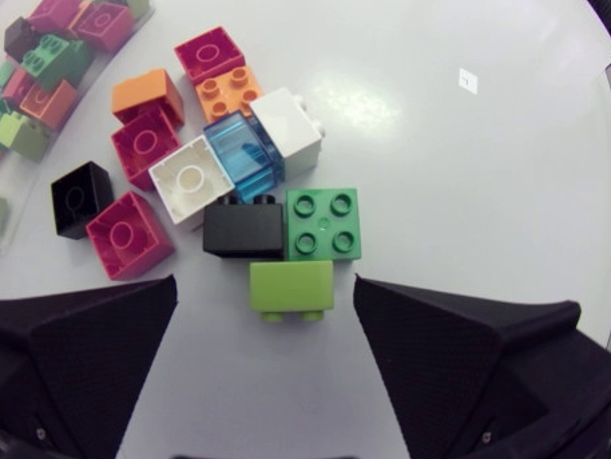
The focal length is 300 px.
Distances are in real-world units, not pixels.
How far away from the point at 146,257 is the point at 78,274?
61mm

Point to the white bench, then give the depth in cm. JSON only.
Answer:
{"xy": [491, 162], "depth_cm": 16.1}

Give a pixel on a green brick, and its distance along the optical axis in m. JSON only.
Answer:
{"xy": [320, 222], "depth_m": 0.130}

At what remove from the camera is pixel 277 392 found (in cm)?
13.5

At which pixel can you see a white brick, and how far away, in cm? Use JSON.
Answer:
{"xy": [191, 179], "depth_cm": 12.9}

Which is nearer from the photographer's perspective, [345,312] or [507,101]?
[345,312]

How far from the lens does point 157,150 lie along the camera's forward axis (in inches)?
5.24

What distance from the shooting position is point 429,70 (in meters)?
0.170

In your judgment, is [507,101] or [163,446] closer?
[163,446]

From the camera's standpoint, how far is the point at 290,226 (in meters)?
0.128

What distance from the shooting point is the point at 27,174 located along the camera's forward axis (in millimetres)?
133

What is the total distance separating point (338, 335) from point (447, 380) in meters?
0.087

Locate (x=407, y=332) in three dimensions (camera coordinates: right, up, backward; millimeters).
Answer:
(28, -28, -77)

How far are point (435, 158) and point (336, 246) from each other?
0.085m

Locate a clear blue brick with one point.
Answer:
[243, 146]

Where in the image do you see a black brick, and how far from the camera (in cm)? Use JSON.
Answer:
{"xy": [243, 229], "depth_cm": 11.6}

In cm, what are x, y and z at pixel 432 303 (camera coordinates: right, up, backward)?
(3.1, -1.8, -6.7)

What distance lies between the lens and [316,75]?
16.4 centimetres

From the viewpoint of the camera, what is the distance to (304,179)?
6.01 inches

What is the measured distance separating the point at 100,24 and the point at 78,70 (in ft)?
0.114

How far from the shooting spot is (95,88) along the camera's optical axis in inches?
6.19

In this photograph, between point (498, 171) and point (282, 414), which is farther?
point (498, 171)

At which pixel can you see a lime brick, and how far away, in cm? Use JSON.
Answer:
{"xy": [293, 288], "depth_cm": 11.3}
